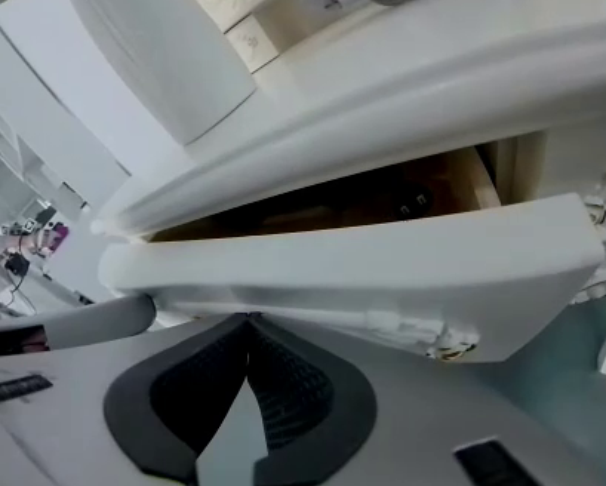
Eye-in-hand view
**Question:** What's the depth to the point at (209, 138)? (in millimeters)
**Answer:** About 128 millimeters.

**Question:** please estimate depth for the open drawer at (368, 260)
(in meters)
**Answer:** About 0.096 meters.

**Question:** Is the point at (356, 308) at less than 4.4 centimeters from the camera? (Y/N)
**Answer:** N.

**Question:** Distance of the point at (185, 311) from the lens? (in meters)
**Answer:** About 0.141 meters.

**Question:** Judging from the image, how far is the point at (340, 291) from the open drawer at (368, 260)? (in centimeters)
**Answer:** About 1.8 centimeters.

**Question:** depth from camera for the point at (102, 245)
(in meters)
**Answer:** About 0.733 meters.

